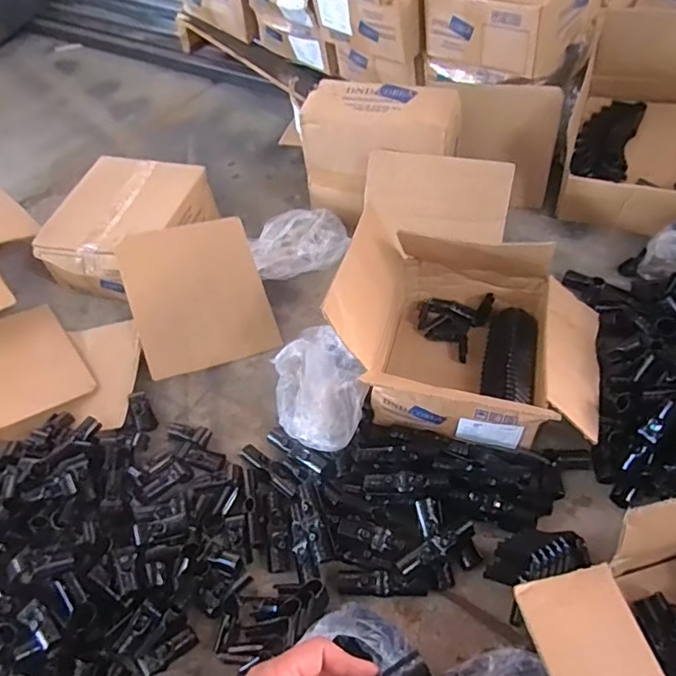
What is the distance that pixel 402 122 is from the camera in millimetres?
1161

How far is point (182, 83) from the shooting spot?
6.488ft

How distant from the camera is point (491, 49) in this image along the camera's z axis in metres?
1.259

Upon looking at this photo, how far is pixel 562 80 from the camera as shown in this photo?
1375 millimetres

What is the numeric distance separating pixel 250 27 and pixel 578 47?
0.926 metres

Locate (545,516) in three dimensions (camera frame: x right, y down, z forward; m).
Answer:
(0.321, 0.277, 0.817)

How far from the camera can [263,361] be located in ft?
3.590

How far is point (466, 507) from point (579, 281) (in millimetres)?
605

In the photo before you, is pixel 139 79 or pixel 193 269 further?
pixel 139 79

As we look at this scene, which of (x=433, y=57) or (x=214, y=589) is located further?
(x=433, y=57)

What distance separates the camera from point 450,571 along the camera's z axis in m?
0.786

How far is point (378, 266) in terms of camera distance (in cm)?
95.7

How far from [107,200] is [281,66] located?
31.39 inches

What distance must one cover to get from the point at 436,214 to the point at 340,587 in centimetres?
77.5

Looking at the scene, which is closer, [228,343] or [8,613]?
[8,613]

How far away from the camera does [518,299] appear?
1071 millimetres

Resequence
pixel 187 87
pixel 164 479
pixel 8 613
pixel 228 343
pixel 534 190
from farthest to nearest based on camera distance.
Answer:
pixel 187 87
pixel 534 190
pixel 228 343
pixel 164 479
pixel 8 613

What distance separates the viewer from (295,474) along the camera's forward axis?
0.899 meters

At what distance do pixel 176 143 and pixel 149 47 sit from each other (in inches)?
27.30

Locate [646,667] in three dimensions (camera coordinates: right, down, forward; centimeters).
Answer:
(34.7, 37.1, 57.5)

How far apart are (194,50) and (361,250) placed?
4.740 feet

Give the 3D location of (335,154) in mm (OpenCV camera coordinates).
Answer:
(-3, -389, 1221)

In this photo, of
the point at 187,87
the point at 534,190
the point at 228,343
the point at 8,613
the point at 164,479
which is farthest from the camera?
the point at 187,87
